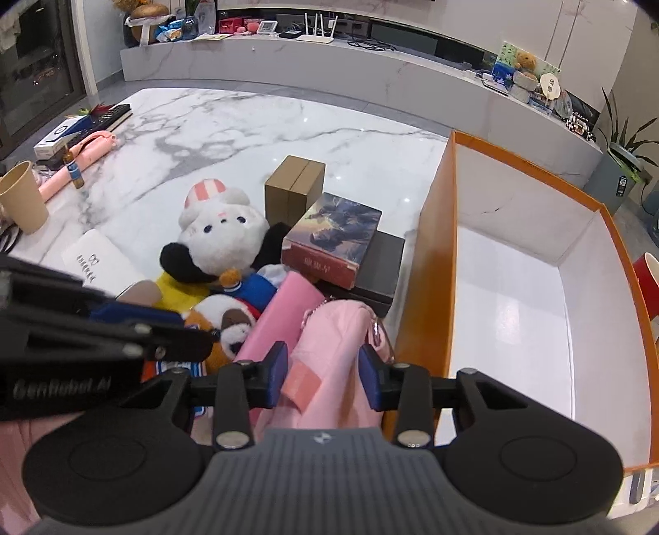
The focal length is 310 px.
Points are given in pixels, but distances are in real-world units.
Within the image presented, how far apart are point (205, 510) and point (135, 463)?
0.021m

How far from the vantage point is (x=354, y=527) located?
1.46 inches

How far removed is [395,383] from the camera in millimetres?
94

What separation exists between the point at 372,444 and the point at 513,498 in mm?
31

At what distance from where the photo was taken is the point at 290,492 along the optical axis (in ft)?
0.143

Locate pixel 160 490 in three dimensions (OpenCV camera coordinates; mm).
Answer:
(-32, 38, 39)

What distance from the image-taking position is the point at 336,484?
0.045 meters

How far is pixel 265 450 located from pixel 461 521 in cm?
3.9

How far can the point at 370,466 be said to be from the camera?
4.8 cm

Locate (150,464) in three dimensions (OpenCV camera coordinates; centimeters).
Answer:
(-3.7, 3.6, 4.5)

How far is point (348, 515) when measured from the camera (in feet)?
0.129

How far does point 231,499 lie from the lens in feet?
0.132

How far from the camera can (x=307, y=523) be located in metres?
0.038

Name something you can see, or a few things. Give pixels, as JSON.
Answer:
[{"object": "pink cloth pouch", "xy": [330, 362]}, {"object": "picture box", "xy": [333, 235]}, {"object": "red cup", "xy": [648, 279]}, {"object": "keyboard", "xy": [102, 117]}, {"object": "small bottle", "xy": [73, 168]}, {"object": "paper cup", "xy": [23, 198]}]
